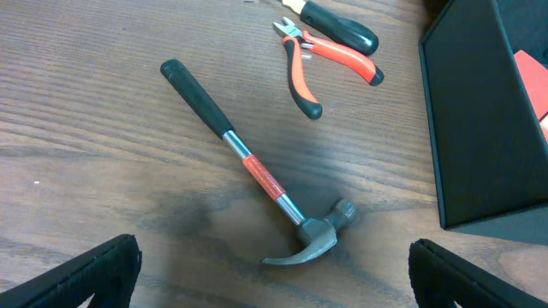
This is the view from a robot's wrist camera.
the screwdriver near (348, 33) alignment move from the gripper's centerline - Right 6.4cm, up 6.1cm
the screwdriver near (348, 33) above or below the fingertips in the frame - Above
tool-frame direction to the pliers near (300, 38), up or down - Up
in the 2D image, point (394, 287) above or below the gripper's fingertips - Below
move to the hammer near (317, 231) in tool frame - Right 2.5cm, down 4.2cm, forward 5.8cm
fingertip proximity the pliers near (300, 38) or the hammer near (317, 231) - The hammer
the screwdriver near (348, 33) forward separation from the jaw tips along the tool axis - 19.3cm
